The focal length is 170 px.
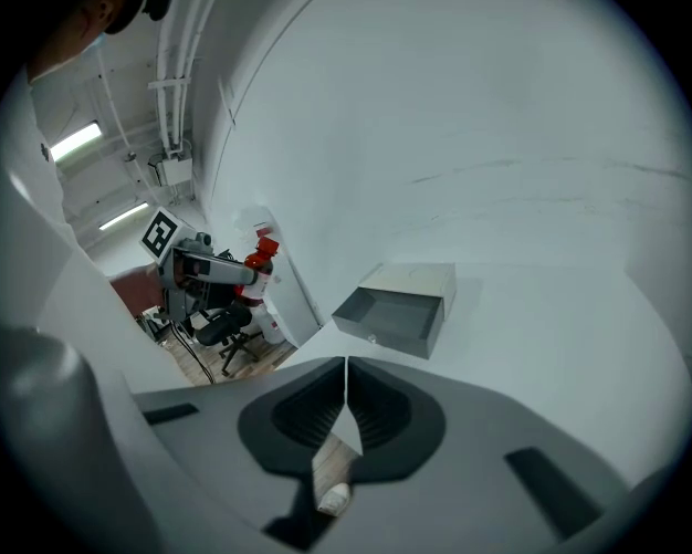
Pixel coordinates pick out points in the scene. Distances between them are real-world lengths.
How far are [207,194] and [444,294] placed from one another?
3.700m

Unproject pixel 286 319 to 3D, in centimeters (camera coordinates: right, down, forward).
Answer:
(-46.8, 33.3, 126.2)

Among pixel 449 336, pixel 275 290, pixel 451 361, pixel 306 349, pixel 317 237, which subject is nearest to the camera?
pixel 451 361

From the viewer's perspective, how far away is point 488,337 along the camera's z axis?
24.4 cm

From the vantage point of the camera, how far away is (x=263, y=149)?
2.764 ft

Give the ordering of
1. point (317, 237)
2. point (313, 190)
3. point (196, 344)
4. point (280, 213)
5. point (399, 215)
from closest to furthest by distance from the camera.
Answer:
point (399, 215) → point (313, 190) → point (317, 237) → point (280, 213) → point (196, 344)

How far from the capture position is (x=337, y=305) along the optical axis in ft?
3.654

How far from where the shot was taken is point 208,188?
2.098m

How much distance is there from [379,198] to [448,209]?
24.3 cm

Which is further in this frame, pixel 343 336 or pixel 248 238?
pixel 248 238

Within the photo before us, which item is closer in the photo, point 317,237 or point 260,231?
point 317,237

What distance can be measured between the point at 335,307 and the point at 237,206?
150.2 centimetres

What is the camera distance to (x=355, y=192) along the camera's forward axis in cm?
62.6

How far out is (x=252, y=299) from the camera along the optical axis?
0.213 m

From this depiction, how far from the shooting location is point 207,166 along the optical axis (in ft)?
5.755

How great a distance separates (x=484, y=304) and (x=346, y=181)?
0.629 meters

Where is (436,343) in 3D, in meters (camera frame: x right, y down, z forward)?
(0.173, 0.127, 0.286)

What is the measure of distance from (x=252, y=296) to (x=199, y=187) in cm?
421.7

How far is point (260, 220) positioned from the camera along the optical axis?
1114 millimetres

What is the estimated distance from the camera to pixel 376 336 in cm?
32.6

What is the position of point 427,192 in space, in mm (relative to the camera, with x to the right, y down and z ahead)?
(255, -264, 462)

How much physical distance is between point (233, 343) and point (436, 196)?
1928mm

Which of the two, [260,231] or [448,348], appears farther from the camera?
[260,231]
